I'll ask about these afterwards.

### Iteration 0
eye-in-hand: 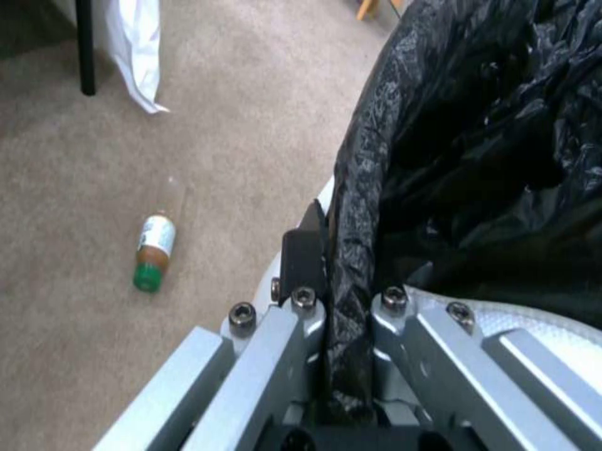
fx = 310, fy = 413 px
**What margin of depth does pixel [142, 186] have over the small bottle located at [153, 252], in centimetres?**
~9.7 cm

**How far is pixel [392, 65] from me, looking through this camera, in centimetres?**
~11.5 cm


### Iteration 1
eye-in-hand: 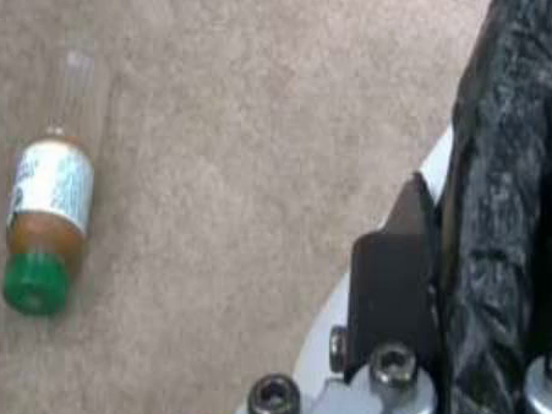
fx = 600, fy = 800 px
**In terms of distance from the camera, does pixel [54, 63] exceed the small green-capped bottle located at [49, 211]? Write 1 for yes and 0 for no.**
1

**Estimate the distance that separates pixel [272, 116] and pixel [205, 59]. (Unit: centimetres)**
~7.8 cm

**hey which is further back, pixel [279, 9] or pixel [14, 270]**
Pixel [279, 9]

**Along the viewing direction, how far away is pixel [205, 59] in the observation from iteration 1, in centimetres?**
~61.1 cm


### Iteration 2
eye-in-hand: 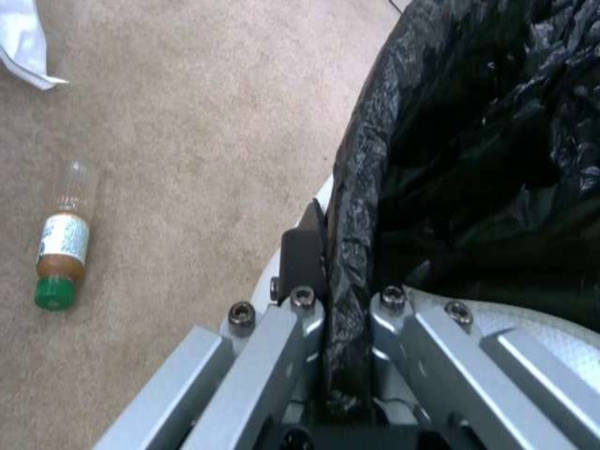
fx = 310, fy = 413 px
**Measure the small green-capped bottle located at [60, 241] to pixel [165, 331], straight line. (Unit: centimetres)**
~15.8 cm

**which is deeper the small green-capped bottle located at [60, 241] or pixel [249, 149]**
Pixel [249, 149]

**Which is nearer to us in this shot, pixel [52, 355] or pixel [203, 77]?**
Pixel [52, 355]

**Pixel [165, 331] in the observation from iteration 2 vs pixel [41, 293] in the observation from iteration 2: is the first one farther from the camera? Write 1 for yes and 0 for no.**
1


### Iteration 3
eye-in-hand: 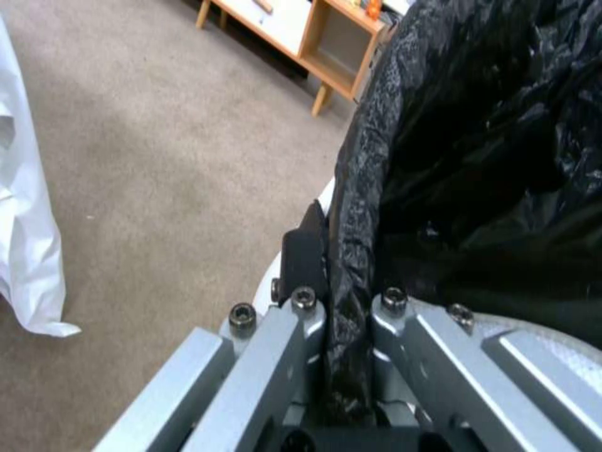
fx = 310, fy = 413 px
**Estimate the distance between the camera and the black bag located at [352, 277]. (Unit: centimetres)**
~9.8 cm

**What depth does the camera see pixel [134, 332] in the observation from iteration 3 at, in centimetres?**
~57.4 cm

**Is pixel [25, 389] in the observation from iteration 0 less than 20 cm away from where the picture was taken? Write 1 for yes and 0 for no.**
0

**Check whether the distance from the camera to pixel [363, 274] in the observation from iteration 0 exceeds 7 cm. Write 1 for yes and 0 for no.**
1

